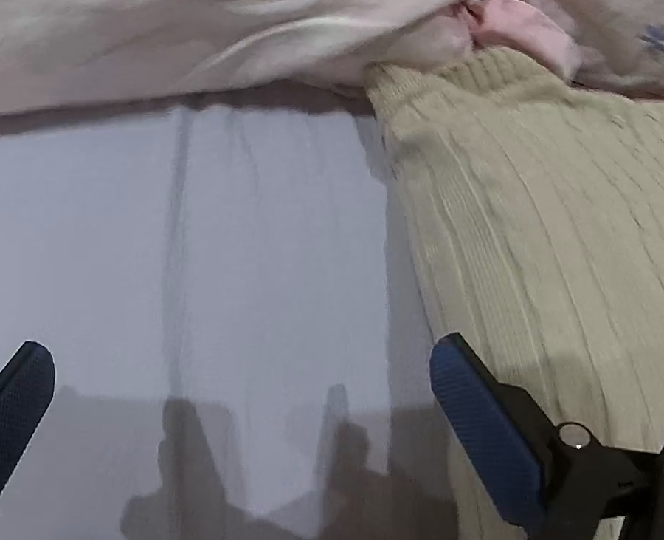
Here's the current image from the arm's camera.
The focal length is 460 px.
1. Next: point (516,407) or point (107,516), which is closer to the camera?
point (516,407)
2. depth check: point (434,450) vs point (433,148), which is farther
point (433,148)
3. For my depth test, please say which of point (449,128) and point (38,327) is the farther object.
point (449,128)
4. Along the viewing direction, how far away is point (170,515)? In cm, please. Just the number.
11.5
5. how far is point (434,450) from point (449,128) in real life
In cm, please. Just the number.
11.5
